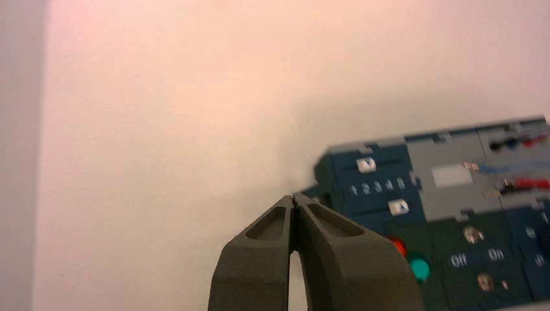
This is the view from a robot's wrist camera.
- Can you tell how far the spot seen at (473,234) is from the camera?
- Approximately 335 mm.
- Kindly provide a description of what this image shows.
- A dark gripper is seen above a pale surface, beside a dark blue and grey panel fitted with switches, coloured round items, and red and black connectors.
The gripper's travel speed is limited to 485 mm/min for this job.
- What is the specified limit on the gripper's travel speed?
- 485 mm/min
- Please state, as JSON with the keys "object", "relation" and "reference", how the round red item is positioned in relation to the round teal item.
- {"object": "round red item", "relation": "next to", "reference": "round teal item"}
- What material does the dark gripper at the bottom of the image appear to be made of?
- Apparently plastic or rubber
